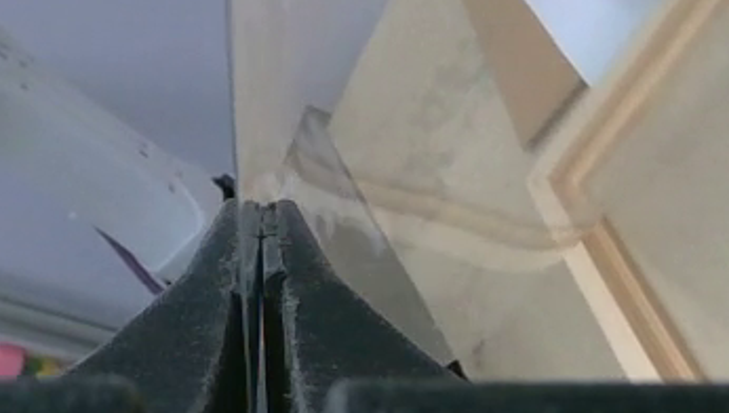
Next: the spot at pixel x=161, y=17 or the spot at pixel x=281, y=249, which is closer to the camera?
the spot at pixel x=281, y=249
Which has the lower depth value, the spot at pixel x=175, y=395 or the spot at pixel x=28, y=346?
the spot at pixel x=175, y=395
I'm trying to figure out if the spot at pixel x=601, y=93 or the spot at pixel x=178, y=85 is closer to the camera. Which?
the spot at pixel x=601, y=93
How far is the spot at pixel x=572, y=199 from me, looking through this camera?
~0.502 m
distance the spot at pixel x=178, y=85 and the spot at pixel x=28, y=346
~0.319 m
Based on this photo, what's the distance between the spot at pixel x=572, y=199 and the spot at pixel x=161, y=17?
~0.461 m
